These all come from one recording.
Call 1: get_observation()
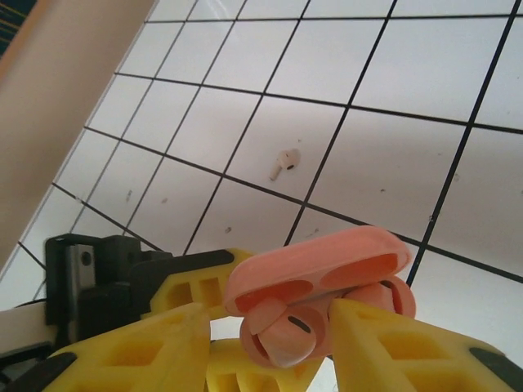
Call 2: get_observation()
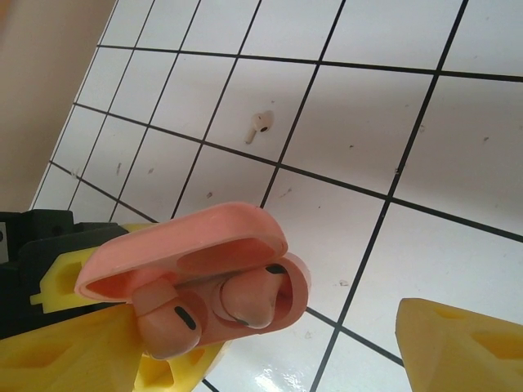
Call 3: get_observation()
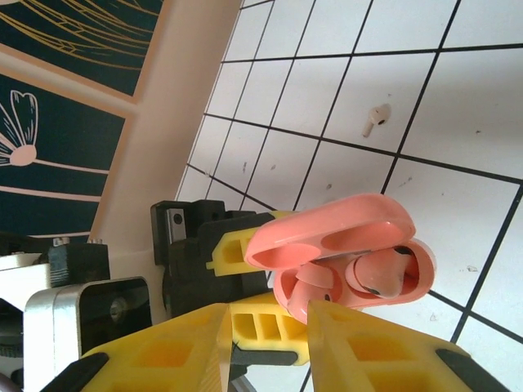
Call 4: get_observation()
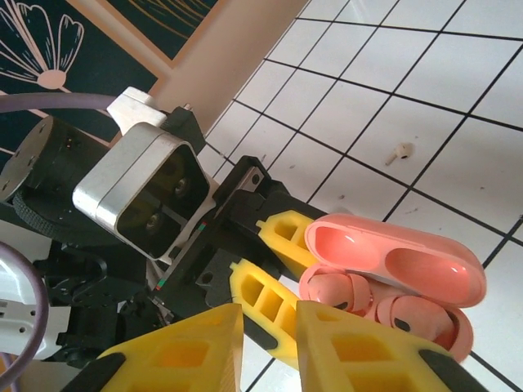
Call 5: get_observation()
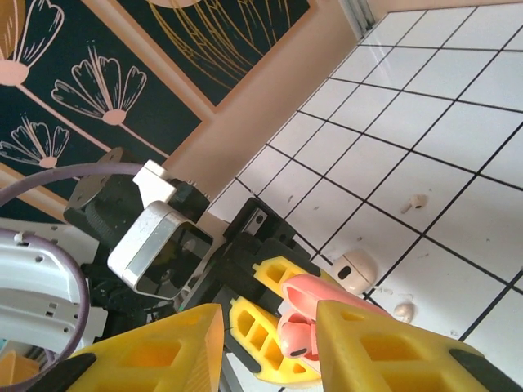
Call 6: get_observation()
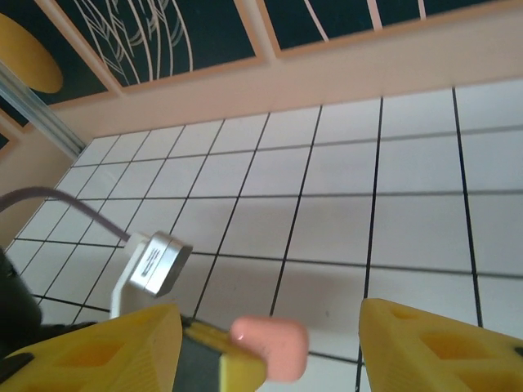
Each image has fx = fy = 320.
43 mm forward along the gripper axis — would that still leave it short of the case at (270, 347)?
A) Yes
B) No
A
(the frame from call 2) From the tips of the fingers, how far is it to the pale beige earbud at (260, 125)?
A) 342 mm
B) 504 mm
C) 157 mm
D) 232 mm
D
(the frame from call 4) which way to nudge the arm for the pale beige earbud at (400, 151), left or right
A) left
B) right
B
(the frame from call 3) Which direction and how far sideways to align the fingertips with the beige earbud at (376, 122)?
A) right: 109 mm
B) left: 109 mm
A
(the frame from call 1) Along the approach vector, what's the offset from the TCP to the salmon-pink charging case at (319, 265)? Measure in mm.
7 mm
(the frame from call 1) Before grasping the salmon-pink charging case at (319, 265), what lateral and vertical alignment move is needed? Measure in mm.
right: 15 mm / up: 14 mm
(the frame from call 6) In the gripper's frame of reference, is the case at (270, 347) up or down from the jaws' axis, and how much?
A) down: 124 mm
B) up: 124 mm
A
